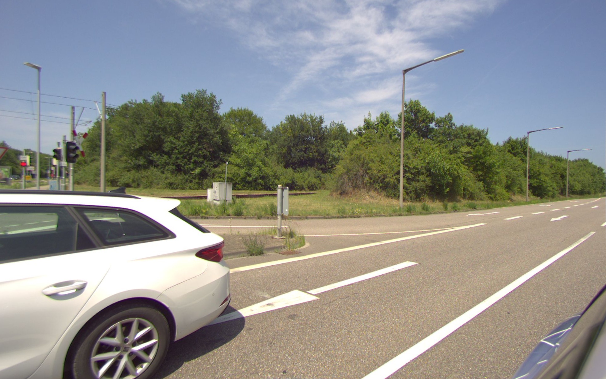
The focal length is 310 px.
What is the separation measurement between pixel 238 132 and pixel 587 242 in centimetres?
5151

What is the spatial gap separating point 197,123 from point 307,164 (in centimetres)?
2177

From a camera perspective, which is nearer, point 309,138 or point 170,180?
point 170,180

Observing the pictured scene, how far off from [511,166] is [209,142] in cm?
4003

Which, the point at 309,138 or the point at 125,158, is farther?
the point at 309,138

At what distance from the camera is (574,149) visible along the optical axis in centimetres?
5834

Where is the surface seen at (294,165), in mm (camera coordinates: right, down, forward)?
(-758, -3476, 55172)

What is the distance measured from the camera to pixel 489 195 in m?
35.4

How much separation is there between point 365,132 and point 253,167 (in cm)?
1721

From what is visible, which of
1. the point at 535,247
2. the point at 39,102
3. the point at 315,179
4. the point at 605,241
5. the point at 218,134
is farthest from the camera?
the point at 315,179

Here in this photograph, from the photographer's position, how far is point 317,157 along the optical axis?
57291mm

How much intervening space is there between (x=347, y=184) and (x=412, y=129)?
10010mm

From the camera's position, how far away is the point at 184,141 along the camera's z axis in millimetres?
40398

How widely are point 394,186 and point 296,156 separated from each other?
30.0 metres

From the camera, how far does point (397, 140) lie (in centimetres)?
3113

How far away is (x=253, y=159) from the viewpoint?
4451 centimetres

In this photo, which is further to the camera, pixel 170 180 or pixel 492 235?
pixel 170 180

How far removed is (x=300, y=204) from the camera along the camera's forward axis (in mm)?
21929

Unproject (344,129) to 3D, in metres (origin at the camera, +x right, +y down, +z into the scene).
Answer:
(9.39, -11.28, 64.88)

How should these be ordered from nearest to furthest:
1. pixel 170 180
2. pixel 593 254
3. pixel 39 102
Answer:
pixel 593 254
pixel 39 102
pixel 170 180

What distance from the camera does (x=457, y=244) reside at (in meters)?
8.51

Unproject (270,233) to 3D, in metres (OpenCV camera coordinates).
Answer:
(-0.84, 1.33, 9.08)

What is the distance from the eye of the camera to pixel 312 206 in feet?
67.7
